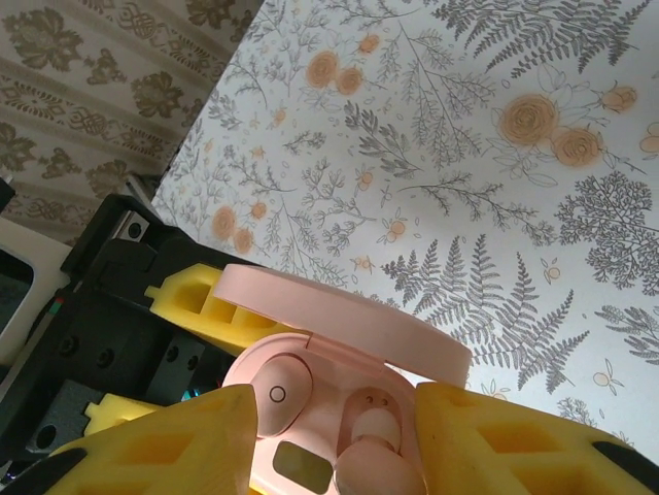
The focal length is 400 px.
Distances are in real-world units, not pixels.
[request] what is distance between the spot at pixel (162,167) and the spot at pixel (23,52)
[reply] 0.222 m
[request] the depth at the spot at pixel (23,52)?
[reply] 0.433 m
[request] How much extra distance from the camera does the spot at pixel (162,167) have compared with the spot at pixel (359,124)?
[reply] 0.238 m
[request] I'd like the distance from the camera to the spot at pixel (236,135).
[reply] 0.480 m
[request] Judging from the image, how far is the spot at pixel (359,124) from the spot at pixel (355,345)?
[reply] 0.342 m
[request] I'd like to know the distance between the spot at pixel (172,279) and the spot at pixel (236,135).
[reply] 0.387 m
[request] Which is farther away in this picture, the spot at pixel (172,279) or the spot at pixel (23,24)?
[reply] the spot at pixel (23,24)
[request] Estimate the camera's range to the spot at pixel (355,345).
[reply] 0.072 m
